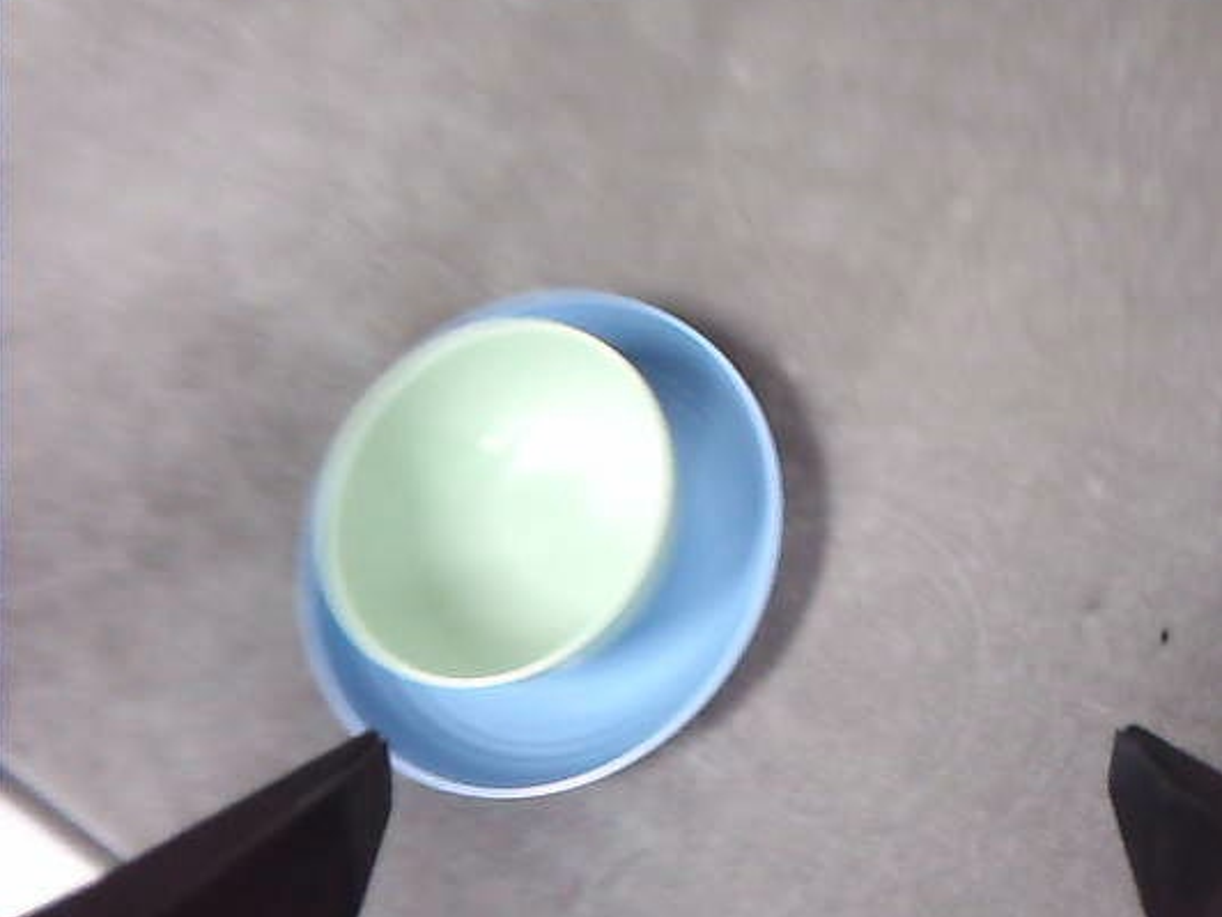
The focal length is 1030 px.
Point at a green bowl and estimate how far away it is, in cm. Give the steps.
Pixel: (499, 476)
Opposite edges: (478, 684), (511, 321)
Size in pixels = √((511 - 478)² + (684 - 321)²) = 364 px
Physical size ≈ 13.3 cm
Depth = focal length × physical size / size in pixels = 1030 × 13.3 / 364 = 37.6 cm
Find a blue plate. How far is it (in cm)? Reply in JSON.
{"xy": [545, 734], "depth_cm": 38.3}
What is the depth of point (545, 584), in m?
0.399
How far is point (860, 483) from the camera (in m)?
0.391
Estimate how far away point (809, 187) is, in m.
0.440
